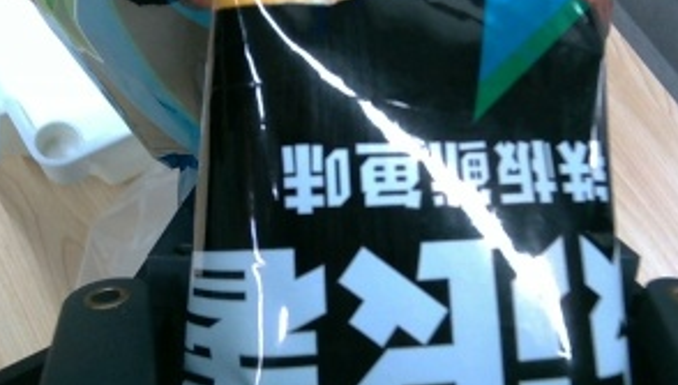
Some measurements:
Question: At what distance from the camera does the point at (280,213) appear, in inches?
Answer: Around 2.4 inches

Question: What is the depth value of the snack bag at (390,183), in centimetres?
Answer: Around 6.1 centimetres

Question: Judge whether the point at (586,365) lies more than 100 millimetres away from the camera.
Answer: No

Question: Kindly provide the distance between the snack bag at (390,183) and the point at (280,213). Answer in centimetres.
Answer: Around 1.4 centimetres

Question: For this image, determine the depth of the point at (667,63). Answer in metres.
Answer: Around 1.450 metres

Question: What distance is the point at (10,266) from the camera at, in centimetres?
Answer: Around 24.0 centimetres

